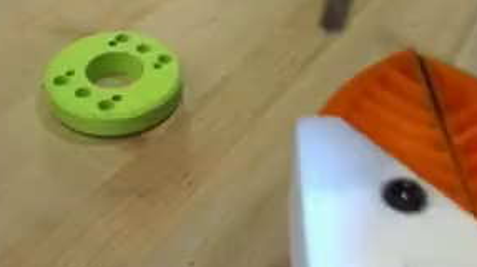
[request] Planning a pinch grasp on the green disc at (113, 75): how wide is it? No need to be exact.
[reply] 9 cm
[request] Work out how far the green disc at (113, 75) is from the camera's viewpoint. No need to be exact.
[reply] 42 cm
